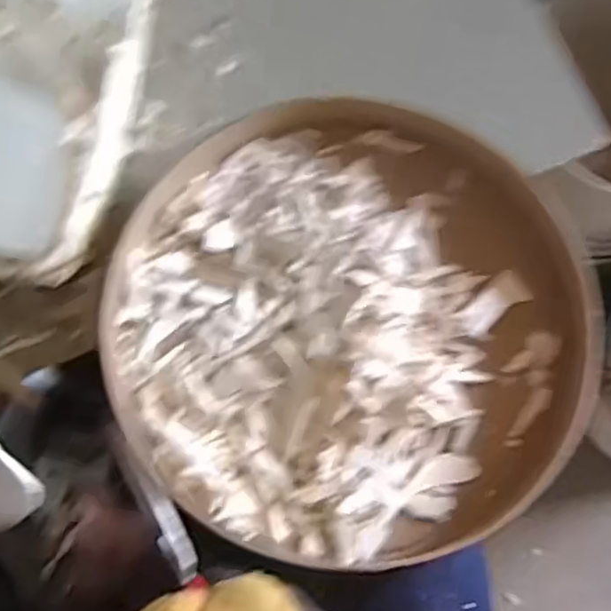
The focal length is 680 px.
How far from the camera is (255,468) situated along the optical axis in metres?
0.42

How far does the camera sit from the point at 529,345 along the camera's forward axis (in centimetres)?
44.6

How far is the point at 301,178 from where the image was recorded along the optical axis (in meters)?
0.49

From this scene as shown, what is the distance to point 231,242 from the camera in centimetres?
47.1

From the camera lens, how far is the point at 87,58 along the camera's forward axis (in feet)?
1.46

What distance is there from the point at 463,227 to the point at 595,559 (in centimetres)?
64.0

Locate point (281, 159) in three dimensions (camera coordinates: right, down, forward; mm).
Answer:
(-15, -103, 492)

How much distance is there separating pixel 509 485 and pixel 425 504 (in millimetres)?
56

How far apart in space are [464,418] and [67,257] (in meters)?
0.27

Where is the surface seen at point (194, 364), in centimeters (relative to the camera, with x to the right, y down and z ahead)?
(-7.0, 4.0, 44.7)

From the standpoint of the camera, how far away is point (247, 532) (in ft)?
1.35

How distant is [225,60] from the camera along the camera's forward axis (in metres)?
0.52

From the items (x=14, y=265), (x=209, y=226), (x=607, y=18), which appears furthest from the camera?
(x=607, y=18)

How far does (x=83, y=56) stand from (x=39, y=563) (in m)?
0.51

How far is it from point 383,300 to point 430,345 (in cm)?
4.4

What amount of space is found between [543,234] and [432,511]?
0.20 meters

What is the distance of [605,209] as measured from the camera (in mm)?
763

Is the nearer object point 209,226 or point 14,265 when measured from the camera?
point 14,265

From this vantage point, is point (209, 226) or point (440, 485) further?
point (209, 226)

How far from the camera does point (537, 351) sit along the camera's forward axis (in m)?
0.45

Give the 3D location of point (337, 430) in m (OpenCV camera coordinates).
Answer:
(0.021, 0.079, 0.422)

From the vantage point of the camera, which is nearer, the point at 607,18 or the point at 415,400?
the point at 415,400

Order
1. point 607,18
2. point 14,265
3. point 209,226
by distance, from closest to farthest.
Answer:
point 14,265
point 209,226
point 607,18
